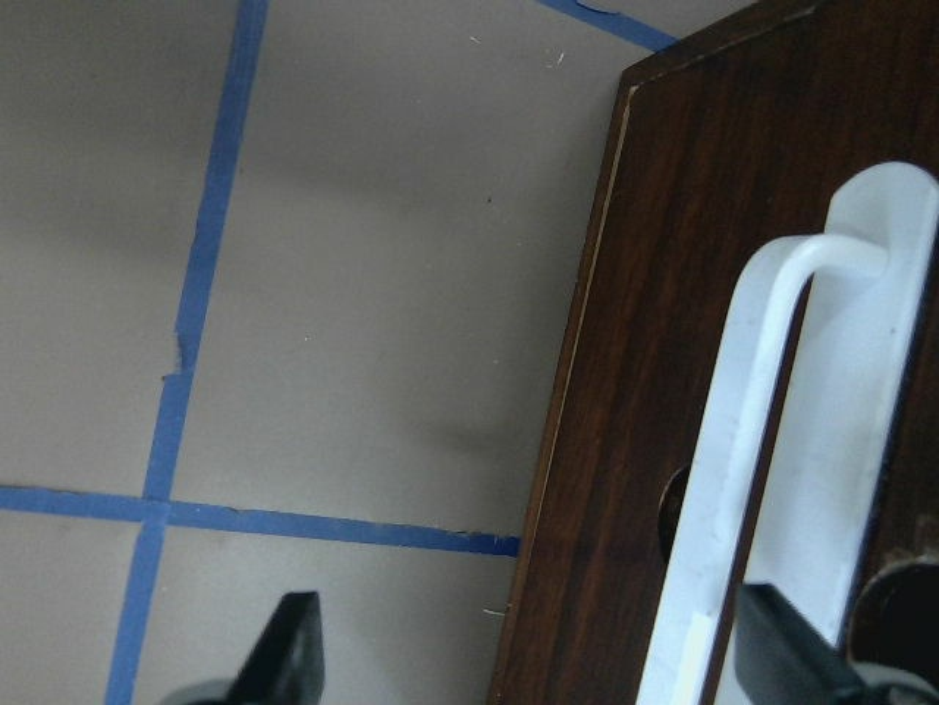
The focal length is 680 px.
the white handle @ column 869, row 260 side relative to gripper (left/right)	right
